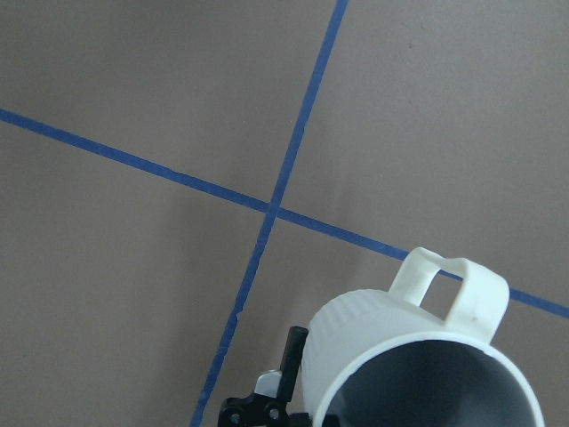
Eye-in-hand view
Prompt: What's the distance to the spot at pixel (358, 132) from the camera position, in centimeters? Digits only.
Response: 38.6

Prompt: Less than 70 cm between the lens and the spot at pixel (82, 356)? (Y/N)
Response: Y

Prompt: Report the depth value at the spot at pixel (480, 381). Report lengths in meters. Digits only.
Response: 0.198

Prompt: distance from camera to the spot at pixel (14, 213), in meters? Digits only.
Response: 0.371

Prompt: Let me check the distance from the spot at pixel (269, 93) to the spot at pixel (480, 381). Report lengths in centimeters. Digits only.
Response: 28.5

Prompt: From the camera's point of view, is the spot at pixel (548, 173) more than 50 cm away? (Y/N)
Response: N

